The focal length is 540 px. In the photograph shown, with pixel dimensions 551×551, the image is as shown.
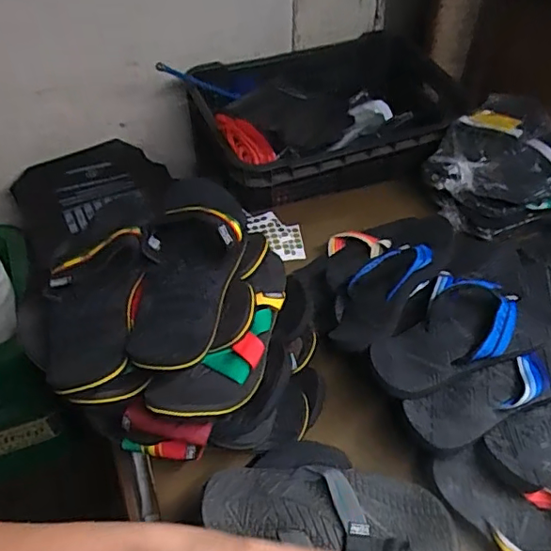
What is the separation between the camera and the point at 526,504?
0.58 metres

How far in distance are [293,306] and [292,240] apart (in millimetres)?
308

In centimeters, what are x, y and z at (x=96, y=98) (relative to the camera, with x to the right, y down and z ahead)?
(-38.8, -38.4, 122.6)

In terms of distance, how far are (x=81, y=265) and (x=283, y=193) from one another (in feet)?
1.63

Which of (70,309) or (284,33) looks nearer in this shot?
(70,309)

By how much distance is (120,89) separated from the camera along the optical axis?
1225mm

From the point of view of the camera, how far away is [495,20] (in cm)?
116.4

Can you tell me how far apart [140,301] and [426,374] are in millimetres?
332

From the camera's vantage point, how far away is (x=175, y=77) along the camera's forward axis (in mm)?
1167

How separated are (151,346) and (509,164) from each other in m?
0.70

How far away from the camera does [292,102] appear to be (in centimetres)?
121.2

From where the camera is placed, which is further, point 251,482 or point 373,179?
point 373,179

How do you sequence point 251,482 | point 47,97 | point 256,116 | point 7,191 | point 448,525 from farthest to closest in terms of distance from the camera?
point 7,191 > point 47,97 > point 256,116 > point 251,482 > point 448,525

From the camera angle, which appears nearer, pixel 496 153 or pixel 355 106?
pixel 496 153

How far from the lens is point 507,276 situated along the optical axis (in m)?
0.69

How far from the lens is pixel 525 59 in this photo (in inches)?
46.95

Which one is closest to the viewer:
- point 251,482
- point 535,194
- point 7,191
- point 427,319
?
point 251,482

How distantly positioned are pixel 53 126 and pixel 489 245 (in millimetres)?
956

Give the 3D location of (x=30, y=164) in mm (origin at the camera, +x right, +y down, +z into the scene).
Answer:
(-543, -246, 1254)

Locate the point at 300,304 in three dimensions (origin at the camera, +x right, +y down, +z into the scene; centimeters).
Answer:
(3.1, 3.6, 64.9)

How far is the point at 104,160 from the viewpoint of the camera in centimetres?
125.1

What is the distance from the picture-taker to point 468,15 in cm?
119.7

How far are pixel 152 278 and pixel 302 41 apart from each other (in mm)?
868
